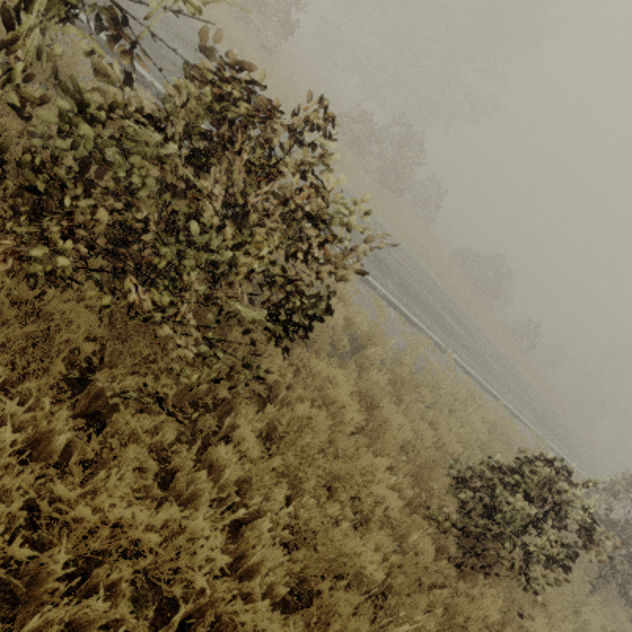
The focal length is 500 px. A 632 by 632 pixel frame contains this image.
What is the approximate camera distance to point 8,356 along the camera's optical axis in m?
3.38

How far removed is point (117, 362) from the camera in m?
4.05

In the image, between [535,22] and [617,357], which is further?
[617,357]

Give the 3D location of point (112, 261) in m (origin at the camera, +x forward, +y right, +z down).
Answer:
(5.10, -1.88, -0.50)

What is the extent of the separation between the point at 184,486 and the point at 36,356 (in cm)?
134

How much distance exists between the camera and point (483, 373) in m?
16.4

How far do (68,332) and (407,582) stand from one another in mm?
3931

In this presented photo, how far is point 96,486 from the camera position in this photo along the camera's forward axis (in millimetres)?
3269

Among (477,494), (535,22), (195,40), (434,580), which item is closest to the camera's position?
(434,580)

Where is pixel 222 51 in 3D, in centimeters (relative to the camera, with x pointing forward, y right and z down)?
(1486, -248, -735)

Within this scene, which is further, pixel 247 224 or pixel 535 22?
pixel 535 22

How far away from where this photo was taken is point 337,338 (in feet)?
26.9

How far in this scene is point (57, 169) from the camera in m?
3.35

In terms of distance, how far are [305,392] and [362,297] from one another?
211 inches

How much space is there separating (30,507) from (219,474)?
143 cm

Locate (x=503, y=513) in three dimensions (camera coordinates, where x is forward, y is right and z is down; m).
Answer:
(5.74, 2.28, 2.40)

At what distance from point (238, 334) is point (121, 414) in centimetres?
164

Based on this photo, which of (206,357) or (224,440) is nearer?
(206,357)

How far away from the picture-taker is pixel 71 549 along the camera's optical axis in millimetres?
2965

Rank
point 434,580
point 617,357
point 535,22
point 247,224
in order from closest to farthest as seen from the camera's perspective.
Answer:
point 247,224 < point 434,580 < point 535,22 < point 617,357

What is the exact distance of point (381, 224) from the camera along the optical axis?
60.9 feet

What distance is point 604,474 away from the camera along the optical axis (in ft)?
94.9
